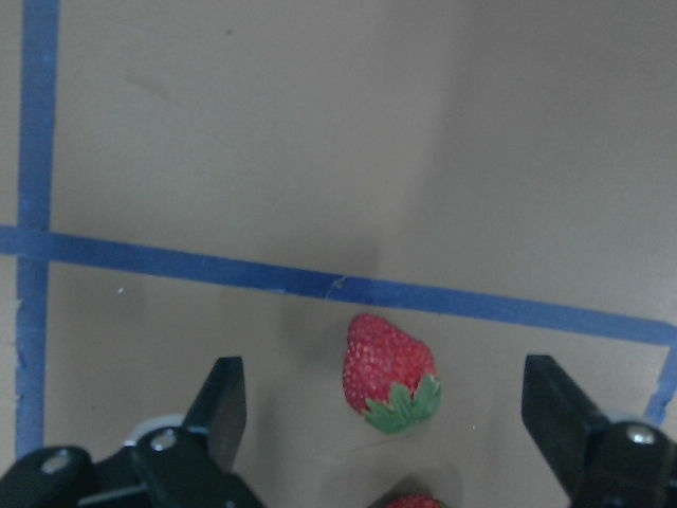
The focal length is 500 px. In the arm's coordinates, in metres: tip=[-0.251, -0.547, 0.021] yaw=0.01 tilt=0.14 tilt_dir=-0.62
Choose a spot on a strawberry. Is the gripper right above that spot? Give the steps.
Strawberry: at (391, 385)
Going straight down, the gripper lands at: (382, 372)
Offset right in the image: about 0.003 m
Offset up in the image: about -0.003 m
Image right, in the arm's axes = (cos(yaw), sin(yaw)) = (cos(0.01), sin(0.01)) = (1.000, 0.010)
Image up, in the arm's axes = (-sin(yaw), cos(yaw)) = (-0.010, 1.000)
Move = offset right * image right + offset up * image up = 0.003 * (1.000, 0.010) + (-0.003) * (-0.010, 1.000) = (0.003, -0.003) m
Target = tip + move = (-0.251, -0.547) + (0.003, -0.003) = (-0.248, -0.550) m
Distance to move = sqrt(0.003^2 + (-0.003)^2) = 0.004 m
Lined up (within 0.02 m)? 0.004 < 0.02, so yes
